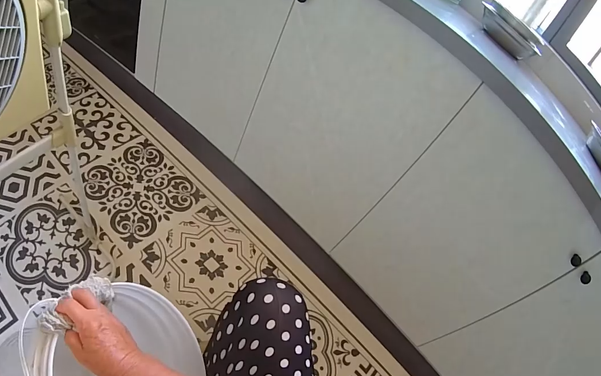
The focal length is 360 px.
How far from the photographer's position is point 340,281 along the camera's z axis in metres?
1.065

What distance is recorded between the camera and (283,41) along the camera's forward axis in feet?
2.700

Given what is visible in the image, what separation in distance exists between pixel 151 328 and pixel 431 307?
2.436 feet

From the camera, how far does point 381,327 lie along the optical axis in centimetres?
101.8

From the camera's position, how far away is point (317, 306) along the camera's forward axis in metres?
1.026

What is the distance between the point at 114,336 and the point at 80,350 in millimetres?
48

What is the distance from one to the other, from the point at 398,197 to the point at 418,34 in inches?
15.25

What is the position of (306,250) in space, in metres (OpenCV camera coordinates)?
(0.022, 0.193, 1.092)

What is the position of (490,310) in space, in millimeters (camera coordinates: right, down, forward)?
(530, 293, 817)

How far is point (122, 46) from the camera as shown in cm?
120.0

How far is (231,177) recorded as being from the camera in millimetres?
1152

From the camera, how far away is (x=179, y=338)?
0.549 m

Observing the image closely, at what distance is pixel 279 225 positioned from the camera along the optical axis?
43.72 inches

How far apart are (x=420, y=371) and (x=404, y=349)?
0.098 meters

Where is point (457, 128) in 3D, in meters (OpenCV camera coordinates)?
(0.326, -0.131, 0.670)

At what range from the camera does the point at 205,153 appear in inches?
46.17
